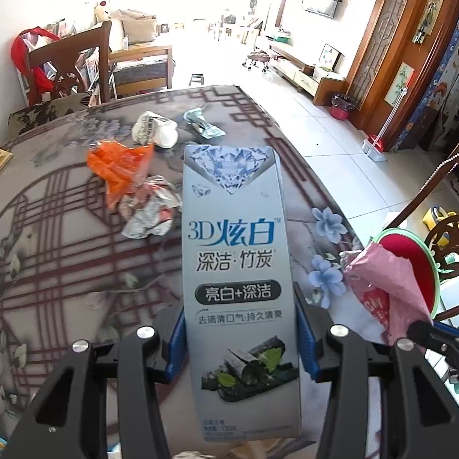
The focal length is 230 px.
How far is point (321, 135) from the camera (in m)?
1.900
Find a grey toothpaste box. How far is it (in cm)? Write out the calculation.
Pixel: (237, 287)
Edges: (183, 295), (292, 285)
Span in the image = sqrt((292 - 183)^2 + (295 - 285)^2) = 109 px
Actual span ≈ 4.7 cm
Depth = focal length * actual span / span in the image = 230 * 4.7 / 109 = 9.9 cm
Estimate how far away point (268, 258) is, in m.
0.101
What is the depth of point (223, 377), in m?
0.082
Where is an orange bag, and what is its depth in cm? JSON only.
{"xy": [121, 165], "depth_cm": 30.1}
